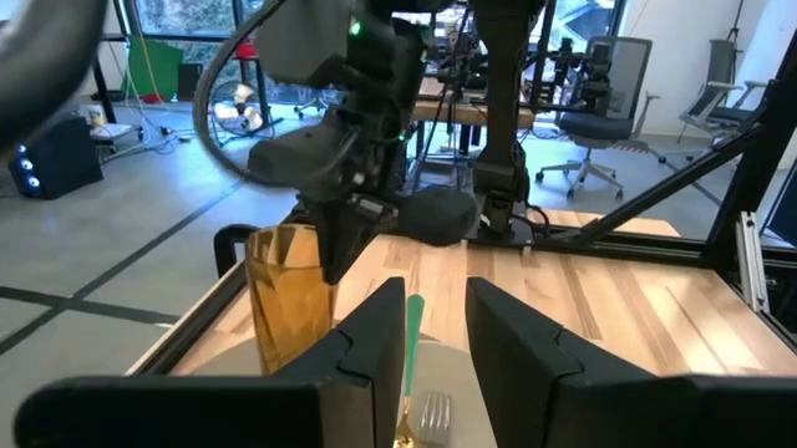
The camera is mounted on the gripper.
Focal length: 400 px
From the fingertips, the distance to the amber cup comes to 24.3 centimeters.
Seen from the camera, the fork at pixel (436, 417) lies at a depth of 39.0 centimeters.
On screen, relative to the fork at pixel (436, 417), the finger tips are higher.
